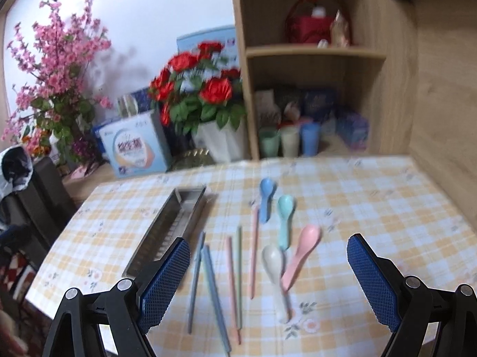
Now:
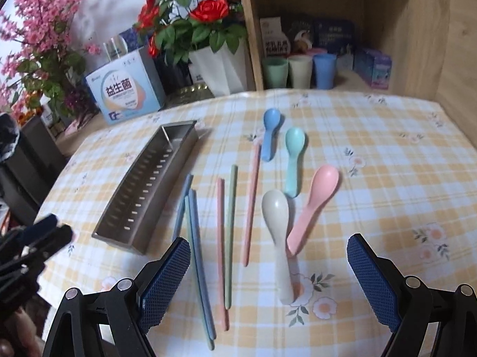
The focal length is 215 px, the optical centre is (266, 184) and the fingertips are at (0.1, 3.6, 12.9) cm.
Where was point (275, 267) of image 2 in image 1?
[273, 299]
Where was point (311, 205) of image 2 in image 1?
[299, 254]
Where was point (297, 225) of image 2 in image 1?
[288, 269]
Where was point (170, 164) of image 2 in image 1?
[187, 224]
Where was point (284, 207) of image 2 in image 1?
[278, 256]
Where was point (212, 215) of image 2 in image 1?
[223, 263]
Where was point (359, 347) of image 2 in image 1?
[340, 352]
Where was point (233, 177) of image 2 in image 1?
[238, 236]
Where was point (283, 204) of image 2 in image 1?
[278, 254]
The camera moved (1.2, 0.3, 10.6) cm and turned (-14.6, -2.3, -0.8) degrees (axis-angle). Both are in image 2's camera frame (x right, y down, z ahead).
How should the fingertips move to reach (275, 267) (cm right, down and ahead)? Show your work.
In image 1: (273, 299)
Lens distortion: too large to triangulate
Depth by eye ≈ 23.9 cm
Right of the camera ≈ 1.0 cm
Down from the camera ≈ 9.9 cm
Offset = (right, down, depth) - fingertips = (1.0, 9.9, 23.9) - (0.1, 3.6, 12.9) = (0.9, 6.3, 11.0) cm
Would the fingertips close on that exact spot? no
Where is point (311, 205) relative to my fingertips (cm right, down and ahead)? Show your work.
In image 1: (299, 254)
Lens distortion: small
Without the rotation = (299, 254) rotated by (14.6, 2.3, 0.8) degrees = (306, 198)
Shift in y = 198 - 205 = -7 px, too small to triangulate
Depth by eye ≈ 27.5 cm
Right of the camera ≈ 5.9 cm
Down from the camera ≈ 2.8 cm
Offset = (right, down, depth) - fingertips = (5.9, 2.8, 27.5) - (0.1, 3.6, 12.9) = (5.8, -0.8, 14.6) cm
Would the fingertips close on that exact spot? no
